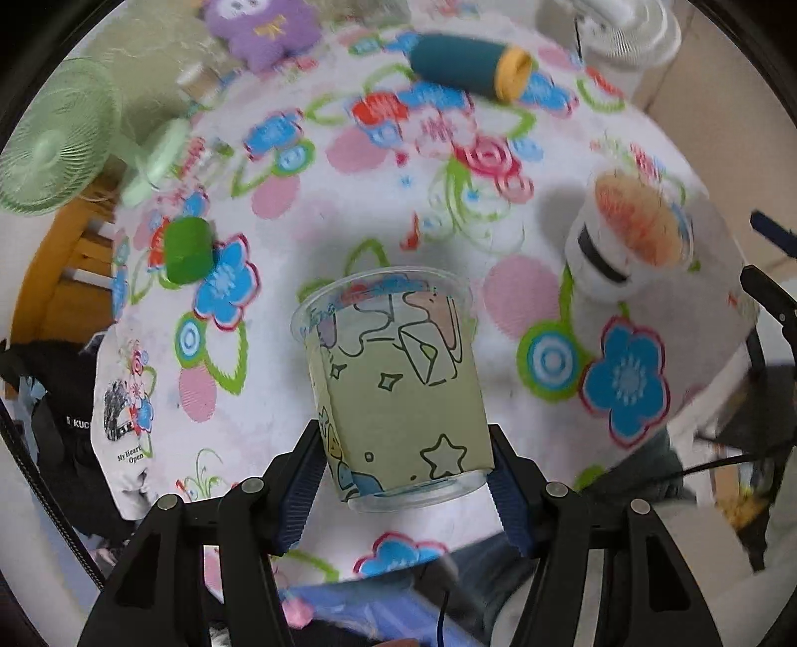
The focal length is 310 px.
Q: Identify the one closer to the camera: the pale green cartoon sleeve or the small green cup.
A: The pale green cartoon sleeve
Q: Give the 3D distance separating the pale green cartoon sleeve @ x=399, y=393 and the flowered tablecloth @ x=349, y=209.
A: 0.195 m
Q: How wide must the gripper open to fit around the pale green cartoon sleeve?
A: 0.052 m
